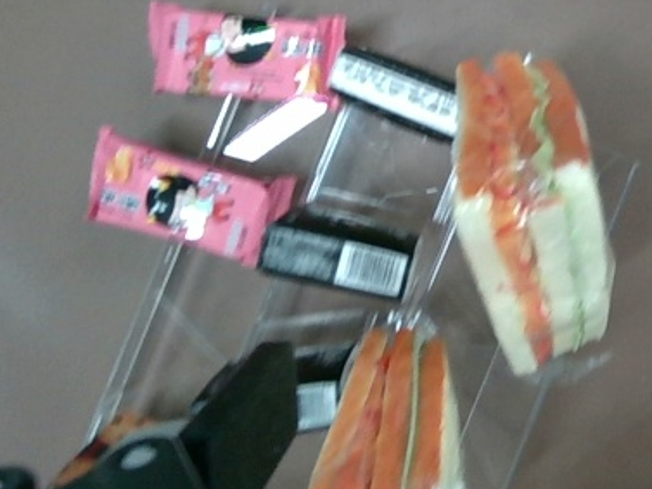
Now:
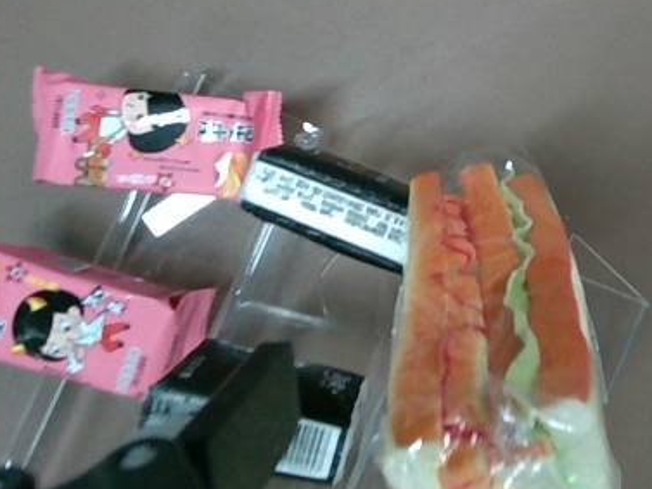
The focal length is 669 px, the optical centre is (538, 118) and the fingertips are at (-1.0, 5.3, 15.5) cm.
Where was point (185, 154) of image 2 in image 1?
[271, 68]
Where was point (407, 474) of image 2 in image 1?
[471, 216]
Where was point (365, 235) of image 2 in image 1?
[422, 111]
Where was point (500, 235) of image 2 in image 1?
[525, 92]
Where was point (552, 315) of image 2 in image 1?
[562, 130]
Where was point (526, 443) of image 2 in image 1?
[545, 197]
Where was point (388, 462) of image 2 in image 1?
[459, 210]
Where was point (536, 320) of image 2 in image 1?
[551, 133]
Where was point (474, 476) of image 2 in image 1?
[512, 222]
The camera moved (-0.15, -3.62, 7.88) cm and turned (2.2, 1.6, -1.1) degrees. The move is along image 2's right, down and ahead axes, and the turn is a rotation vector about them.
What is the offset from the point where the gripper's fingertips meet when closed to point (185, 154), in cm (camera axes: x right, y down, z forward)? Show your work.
In image 1: (271, 68)
Lens distortion: small
Corrected for the turn = (271, 68) rotated by (-2.2, -1.6, 1.1) degrees = (251, 88)
Disparity in x = 251 - 185 = 66 px
Pixels from centre = 251 - 538 = -287 px
Depth = (focal length × move right - pixels from centre × move ahead) / disparity = (669 × (-0.15) - (-287) × 7.88) / 66 = (-100.35 - (-2261.56)) / 66 = 2161.21 / 66 = 32.7 cm
Right of the camera ≈ -17.4 cm
Down from the camera ≈ 1.8 cm
Offset = (right, down, depth) - fingertips = (-17.4, 1.8, 32.7) - (-1.0, 5.3, 15.5) = (-16.4, -3.5, 17.2) cm
Would closing now pinch that exact spot? no
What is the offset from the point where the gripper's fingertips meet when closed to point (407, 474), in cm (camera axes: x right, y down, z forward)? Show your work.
In image 1: (471, 216)
Lens distortion: small
Corrected for the turn = (471, 216) rotated by (-2.2, -1.6, 1.1) degrees = (449, 241)
Disparity in y = 241 - 474 = -233 px
Pixels from centre = 241 - 118 = 123 px
Depth = (focal length × move down - pixels from centre × move ahead) / disparity = (669 × (-3.62) - 123 × 7.88) / (-233) = (-2421.78 - 969.24) / (-233) = -3391.02 / (-233) = 14.6 cm
Right of the camera = (x - centre x) × depth / focal length = (407 - 538) × 14.6 / 669 = -2.9 cm
Down from the camera = (y - centre y) × depth / focal length = (474 - 118) × 14.6 / 669 = 7.8 cm
Offset = (right, down, depth) - fingertips = (-2.9, 7.8, 14.6) - (-1.0, 5.3, 15.5) = (-1.9, 2.5, -0.9) cm
Would closing now pinch that exact spot? no
